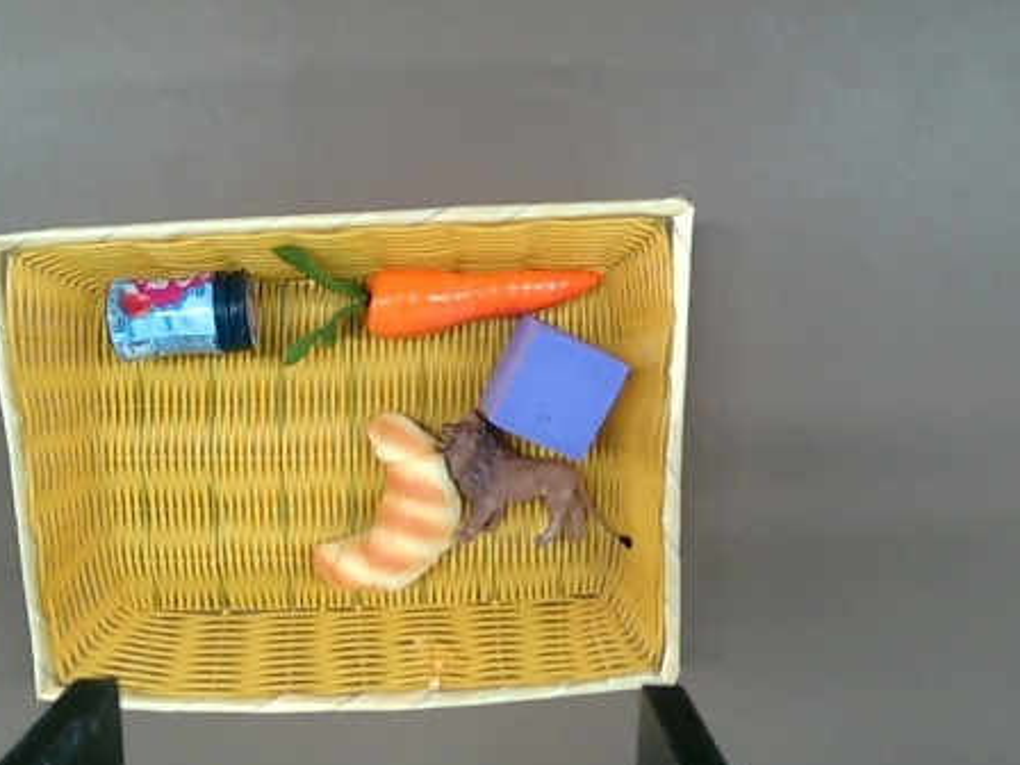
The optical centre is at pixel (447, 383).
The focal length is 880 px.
1. Please provide the camera-relative position of the orange carrot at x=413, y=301 as an (x, y, z) triple in centimeters, using the convention x right, y up, z backward.
(-2.0, 4.7, -51.0)
